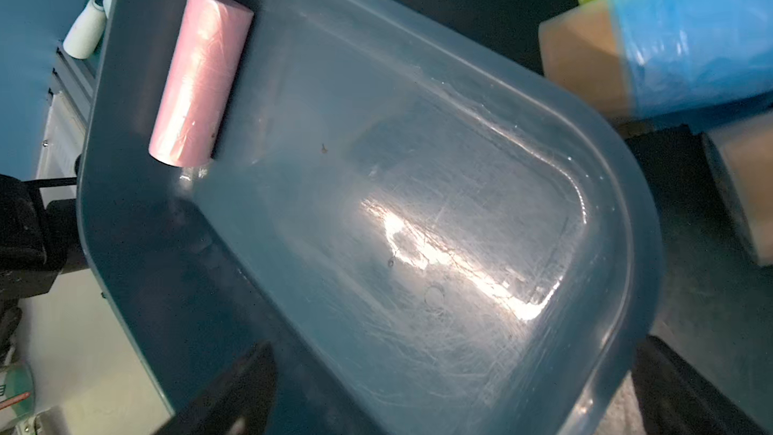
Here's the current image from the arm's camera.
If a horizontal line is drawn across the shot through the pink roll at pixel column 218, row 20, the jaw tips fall below it.
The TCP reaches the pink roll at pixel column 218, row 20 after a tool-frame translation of 162 mm left, 58 mm up and 209 mm forward.
